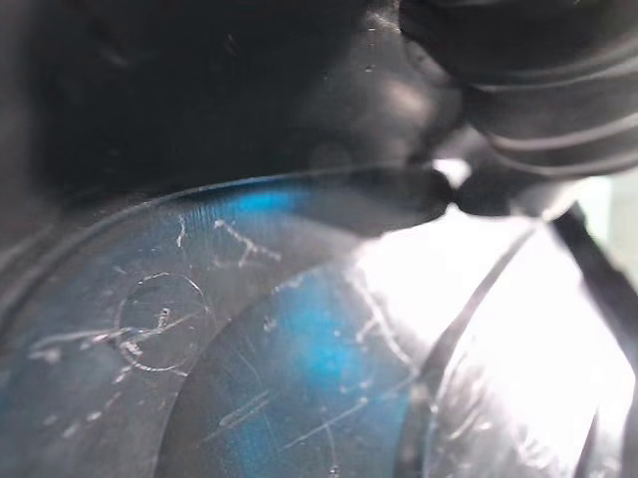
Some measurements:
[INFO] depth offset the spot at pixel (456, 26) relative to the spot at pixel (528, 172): -2.4 centimetres
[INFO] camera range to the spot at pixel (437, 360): 8.6 centimetres
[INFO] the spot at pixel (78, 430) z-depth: 6.4 centimetres
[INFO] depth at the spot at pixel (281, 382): 7.5 centimetres
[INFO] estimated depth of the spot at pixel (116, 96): 7.5 centimetres
